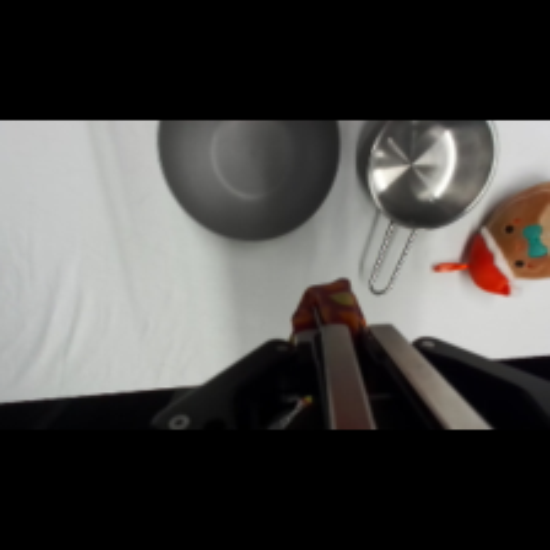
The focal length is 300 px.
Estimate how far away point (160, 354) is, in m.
0.43
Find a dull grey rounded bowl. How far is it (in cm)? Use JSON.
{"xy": [246, 180], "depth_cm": 34.9}
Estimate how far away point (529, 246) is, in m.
0.32
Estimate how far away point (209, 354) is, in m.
0.43
